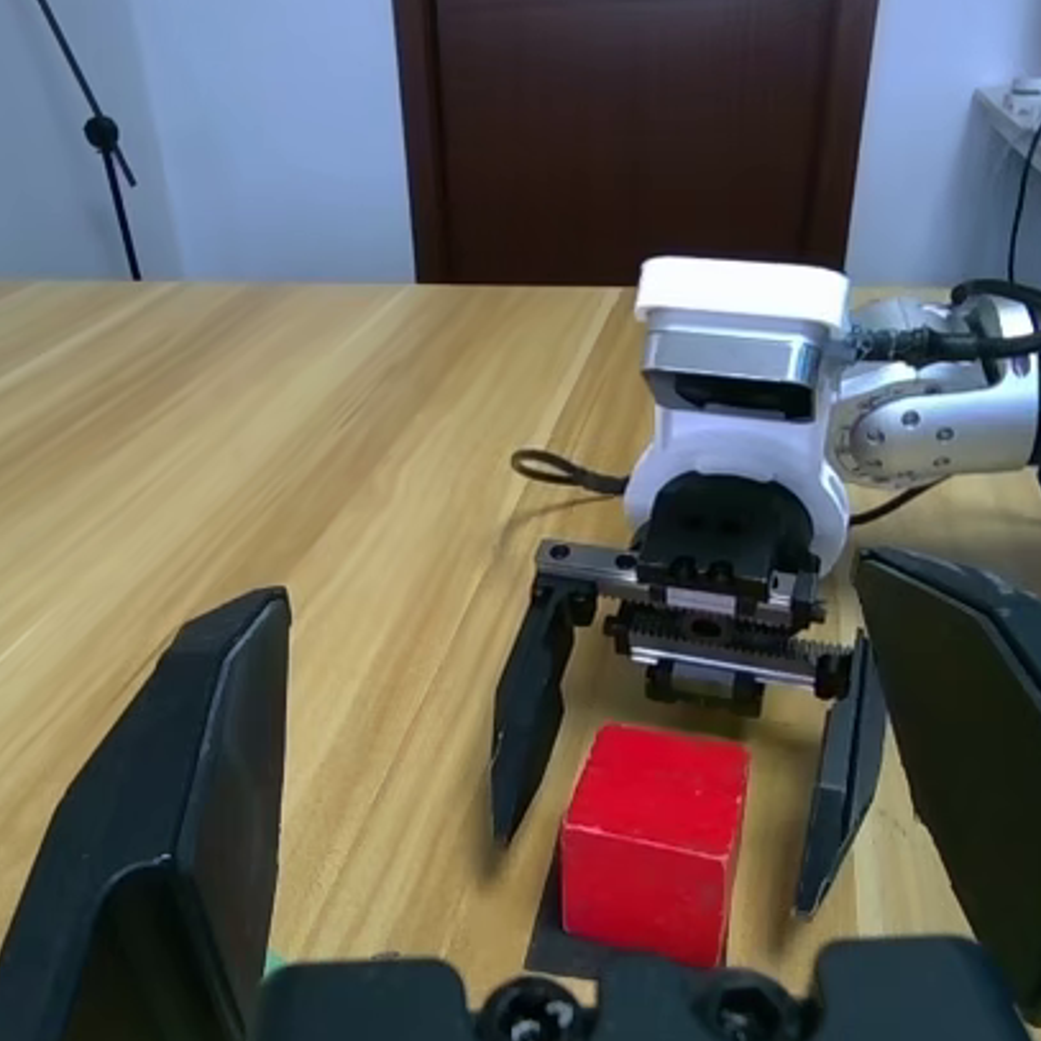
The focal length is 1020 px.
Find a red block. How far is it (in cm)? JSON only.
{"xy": [650, 824], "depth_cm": 24.0}
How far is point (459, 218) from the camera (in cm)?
212.1
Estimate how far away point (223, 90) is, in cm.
206.7
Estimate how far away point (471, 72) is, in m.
1.969
